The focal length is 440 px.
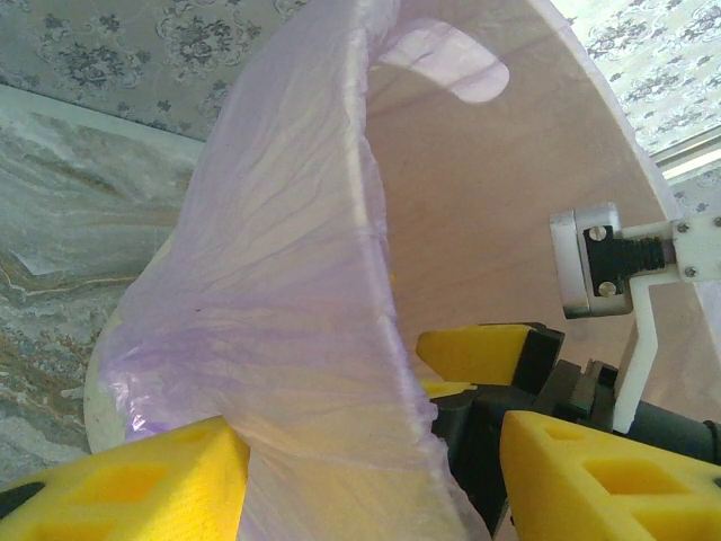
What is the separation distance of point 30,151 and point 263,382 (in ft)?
1.108

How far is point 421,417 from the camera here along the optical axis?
68 mm

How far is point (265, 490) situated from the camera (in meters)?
0.088

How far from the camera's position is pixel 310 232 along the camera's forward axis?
0.079 m

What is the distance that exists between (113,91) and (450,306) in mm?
316

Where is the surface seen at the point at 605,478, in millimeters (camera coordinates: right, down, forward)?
(38, 33, 69)

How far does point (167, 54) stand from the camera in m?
0.330

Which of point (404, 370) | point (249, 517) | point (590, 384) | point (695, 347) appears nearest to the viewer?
point (404, 370)

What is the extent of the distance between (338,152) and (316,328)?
0.031 metres

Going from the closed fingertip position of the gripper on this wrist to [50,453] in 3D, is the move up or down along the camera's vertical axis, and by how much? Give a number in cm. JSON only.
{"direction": "down", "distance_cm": 7.7}

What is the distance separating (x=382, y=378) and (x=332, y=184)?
35mm

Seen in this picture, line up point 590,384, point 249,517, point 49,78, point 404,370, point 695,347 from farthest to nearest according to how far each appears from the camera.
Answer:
point 49,78, point 695,347, point 590,384, point 249,517, point 404,370

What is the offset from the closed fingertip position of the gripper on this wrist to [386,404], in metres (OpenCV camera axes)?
(0.002, -0.014, -0.023)

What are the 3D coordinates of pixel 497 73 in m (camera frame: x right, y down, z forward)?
(0.070, -0.105, 0.234)

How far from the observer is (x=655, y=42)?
1.325 feet

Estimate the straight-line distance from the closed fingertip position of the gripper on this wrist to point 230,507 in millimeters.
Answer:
30

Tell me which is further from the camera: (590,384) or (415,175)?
(415,175)

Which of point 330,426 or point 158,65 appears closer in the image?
point 330,426

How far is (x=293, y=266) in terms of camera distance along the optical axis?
0.080 m

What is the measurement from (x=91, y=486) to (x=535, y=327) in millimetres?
205

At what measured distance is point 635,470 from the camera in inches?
2.71

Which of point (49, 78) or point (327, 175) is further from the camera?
point (49, 78)

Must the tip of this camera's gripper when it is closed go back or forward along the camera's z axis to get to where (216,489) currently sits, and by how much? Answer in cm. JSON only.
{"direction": "back", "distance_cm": 1.7}

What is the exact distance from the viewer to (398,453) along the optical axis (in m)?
0.070

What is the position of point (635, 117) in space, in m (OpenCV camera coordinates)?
(0.322, -0.183, 0.522)

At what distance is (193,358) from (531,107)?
229 mm

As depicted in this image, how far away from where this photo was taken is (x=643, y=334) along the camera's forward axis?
0.144 meters
